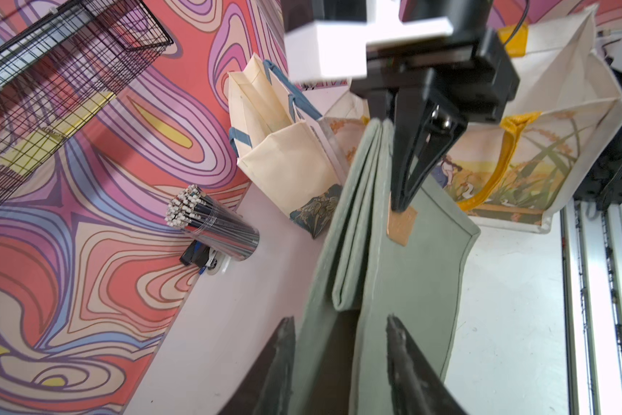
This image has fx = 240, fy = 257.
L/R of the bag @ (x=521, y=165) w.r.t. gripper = right
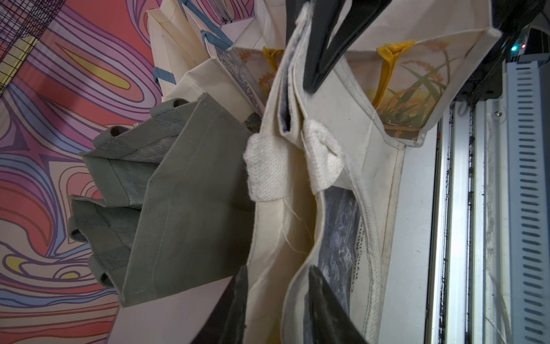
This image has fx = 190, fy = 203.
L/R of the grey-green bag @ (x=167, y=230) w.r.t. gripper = left
